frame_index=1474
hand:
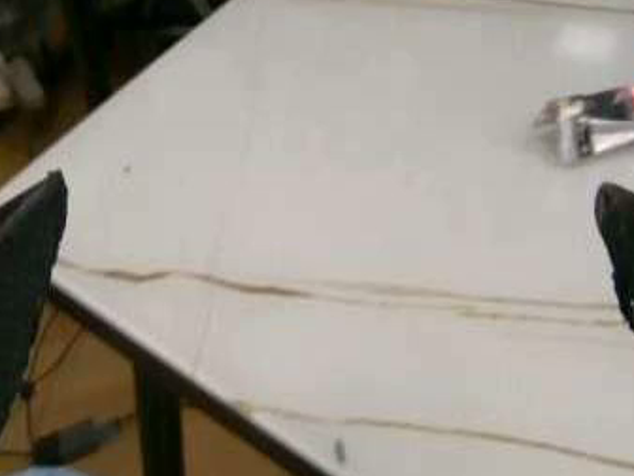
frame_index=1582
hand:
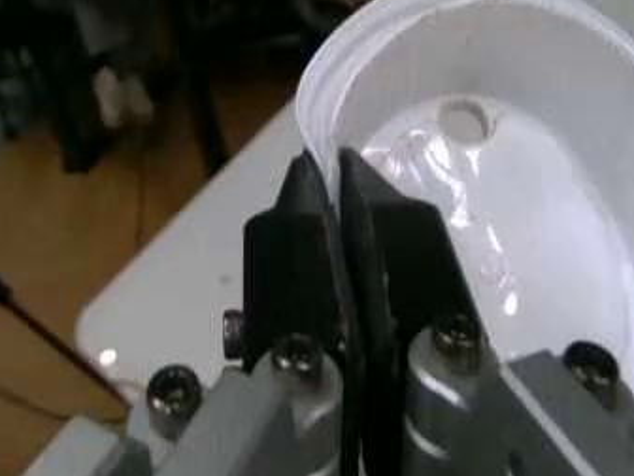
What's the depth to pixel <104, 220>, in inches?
It's roughly 80.2 inches from the lens.
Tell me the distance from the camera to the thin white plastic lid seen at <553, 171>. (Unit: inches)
Somewhere near 6.9 inches.
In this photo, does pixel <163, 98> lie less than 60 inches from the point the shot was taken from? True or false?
false
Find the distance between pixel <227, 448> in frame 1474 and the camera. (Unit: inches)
The depth is 49.9 inches.
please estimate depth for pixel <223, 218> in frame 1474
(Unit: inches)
Looks like 17.8 inches.
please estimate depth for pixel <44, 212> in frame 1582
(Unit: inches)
I'd say 84.2 inches.
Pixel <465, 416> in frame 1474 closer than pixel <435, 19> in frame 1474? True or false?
true
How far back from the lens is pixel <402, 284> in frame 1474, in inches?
The camera is 15.5 inches from pixel <402, 284> in frame 1474.
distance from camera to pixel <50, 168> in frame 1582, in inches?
It's about 91.8 inches away.
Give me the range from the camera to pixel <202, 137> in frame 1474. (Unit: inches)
The camera is 20.6 inches from pixel <202, 137> in frame 1474.
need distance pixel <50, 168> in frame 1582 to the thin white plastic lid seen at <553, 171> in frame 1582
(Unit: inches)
That's roughly 96.0 inches.
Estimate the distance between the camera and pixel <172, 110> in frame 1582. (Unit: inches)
I'd say 94.4 inches.
